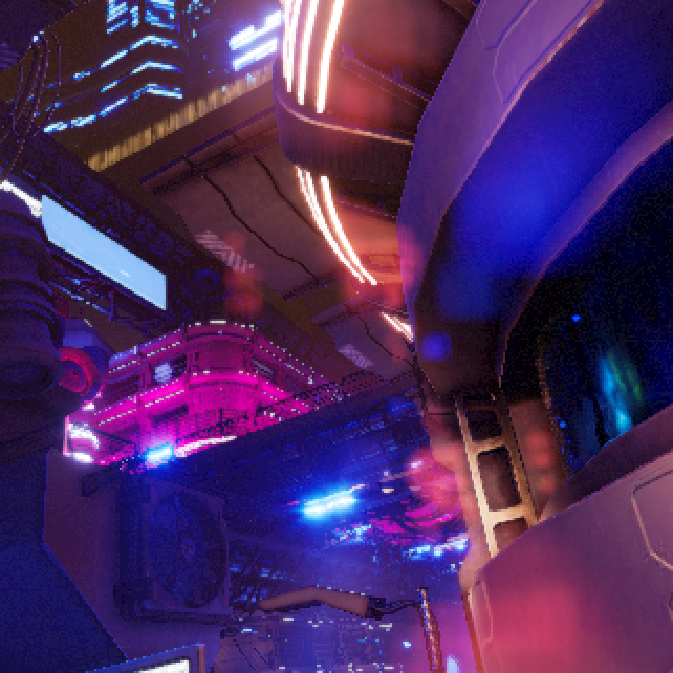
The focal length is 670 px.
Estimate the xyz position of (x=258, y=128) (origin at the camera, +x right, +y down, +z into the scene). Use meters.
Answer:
(-1.05, -2.97, 10.19)

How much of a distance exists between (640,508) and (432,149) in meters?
2.28

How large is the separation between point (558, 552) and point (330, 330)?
12774mm

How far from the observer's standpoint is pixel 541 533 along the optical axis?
253 centimetres

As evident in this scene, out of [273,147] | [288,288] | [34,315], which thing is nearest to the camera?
[273,147]

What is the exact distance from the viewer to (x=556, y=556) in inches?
95.9

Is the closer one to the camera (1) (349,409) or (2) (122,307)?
(1) (349,409)

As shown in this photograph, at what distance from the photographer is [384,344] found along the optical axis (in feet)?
52.8

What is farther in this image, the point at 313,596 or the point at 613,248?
the point at 313,596

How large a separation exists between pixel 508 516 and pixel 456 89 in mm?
2892

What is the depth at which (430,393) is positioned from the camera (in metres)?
5.61

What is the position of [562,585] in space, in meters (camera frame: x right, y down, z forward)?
(0.86, 0.94, 2.39)

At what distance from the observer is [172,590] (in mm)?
21519

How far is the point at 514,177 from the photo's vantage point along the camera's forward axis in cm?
324

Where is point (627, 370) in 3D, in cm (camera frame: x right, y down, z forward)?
(143, 17, 311)

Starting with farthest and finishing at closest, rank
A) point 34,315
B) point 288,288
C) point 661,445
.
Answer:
1. point 34,315
2. point 288,288
3. point 661,445

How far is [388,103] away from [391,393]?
2806cm

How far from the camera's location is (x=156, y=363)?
2368 inches

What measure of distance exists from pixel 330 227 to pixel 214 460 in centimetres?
3189

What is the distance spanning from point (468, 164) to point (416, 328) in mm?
1444

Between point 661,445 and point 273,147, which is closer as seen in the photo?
point 661,445

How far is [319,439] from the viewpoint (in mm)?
34627

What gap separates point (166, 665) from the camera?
17.2 m
